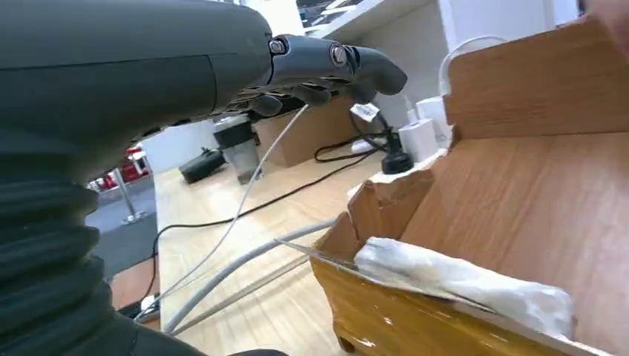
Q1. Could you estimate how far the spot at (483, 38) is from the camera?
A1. 35.4 cm.

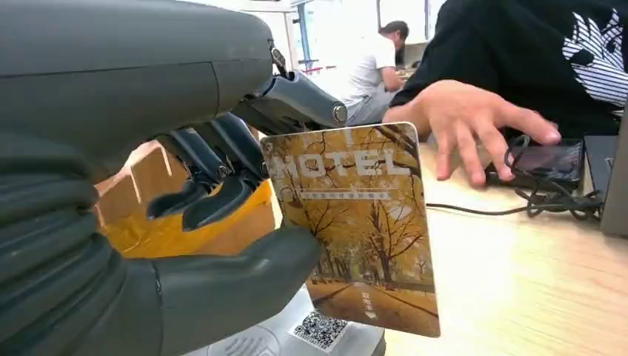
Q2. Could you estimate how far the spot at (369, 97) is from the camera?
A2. 194.7 cm.

